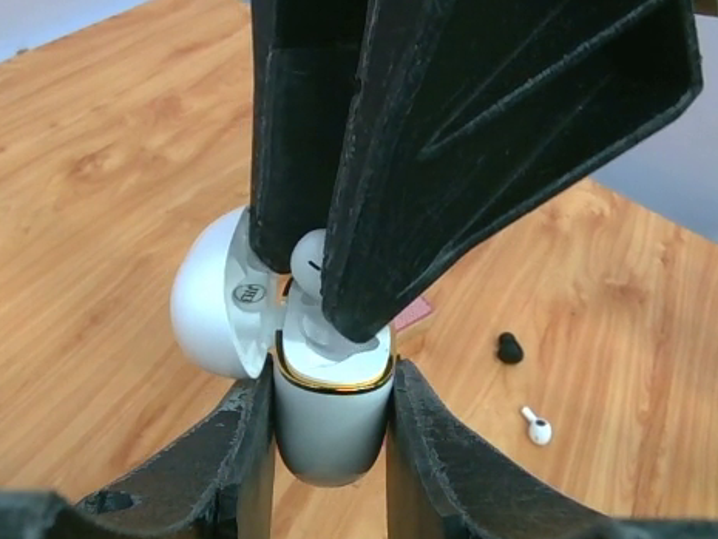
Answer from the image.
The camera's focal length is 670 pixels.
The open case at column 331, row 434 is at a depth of 4.6 inches.
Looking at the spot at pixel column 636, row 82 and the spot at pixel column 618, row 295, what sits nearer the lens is the spot at pixel column 636, row 82.
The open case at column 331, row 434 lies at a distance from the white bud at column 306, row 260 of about 1.3 inches.
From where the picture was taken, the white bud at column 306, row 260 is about 4.8 inches away.
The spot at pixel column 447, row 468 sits 3.5 inches from the camera.
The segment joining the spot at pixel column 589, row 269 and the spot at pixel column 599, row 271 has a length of 0.5 inches.
